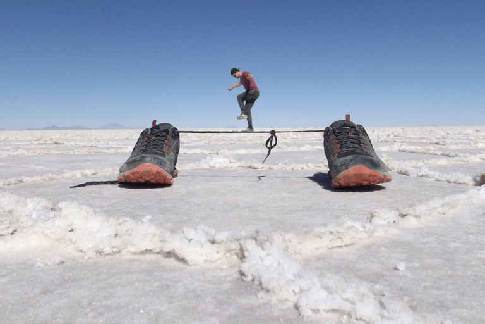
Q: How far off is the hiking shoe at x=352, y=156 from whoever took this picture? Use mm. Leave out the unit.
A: 685
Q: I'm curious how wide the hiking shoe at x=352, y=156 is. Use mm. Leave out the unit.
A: 93
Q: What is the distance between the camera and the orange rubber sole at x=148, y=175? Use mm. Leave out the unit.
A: 690
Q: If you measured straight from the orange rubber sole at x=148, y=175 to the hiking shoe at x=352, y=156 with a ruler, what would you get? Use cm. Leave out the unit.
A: 35.6
